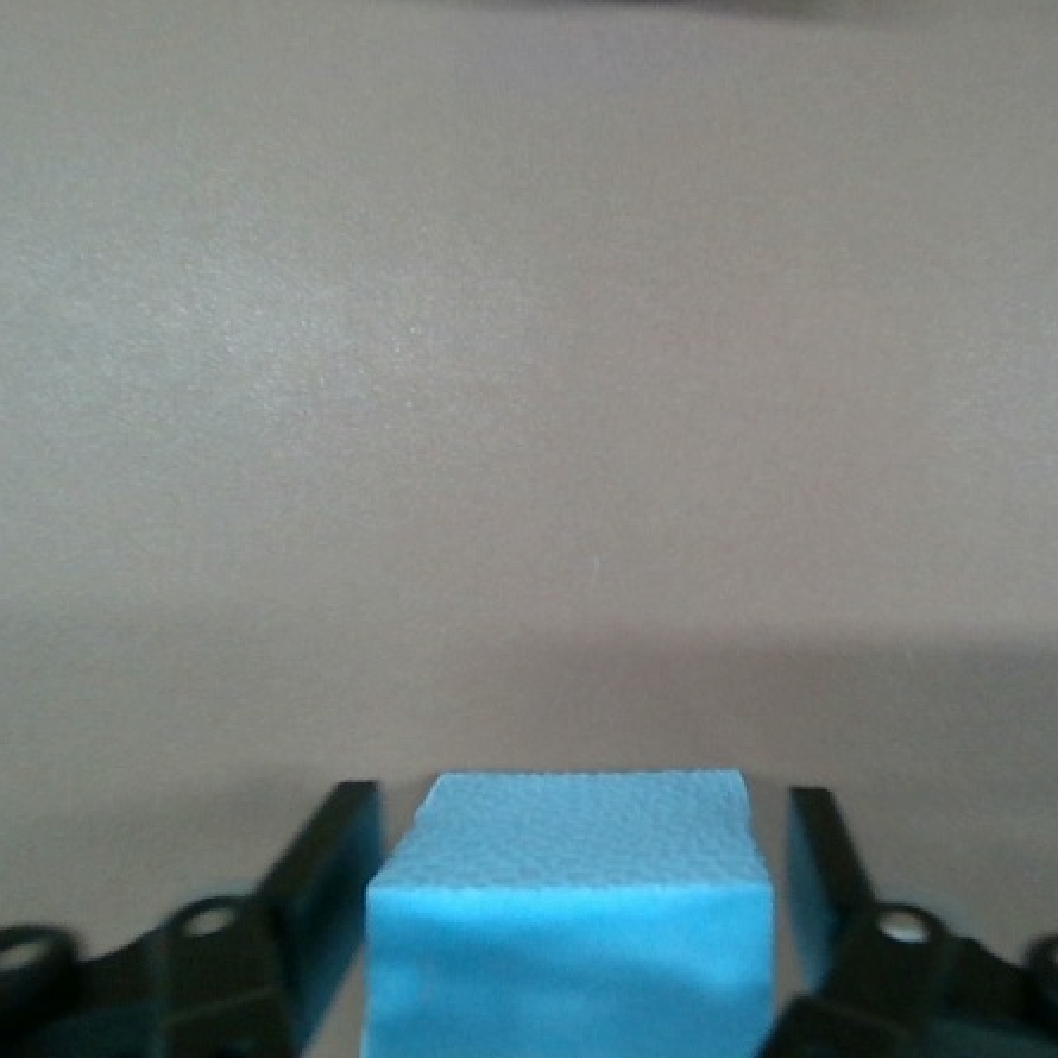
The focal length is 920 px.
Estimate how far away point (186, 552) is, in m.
0.183
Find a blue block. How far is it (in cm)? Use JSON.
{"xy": [557, 914], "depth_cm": 12.5}
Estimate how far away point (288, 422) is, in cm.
18.4
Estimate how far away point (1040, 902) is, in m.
0.184
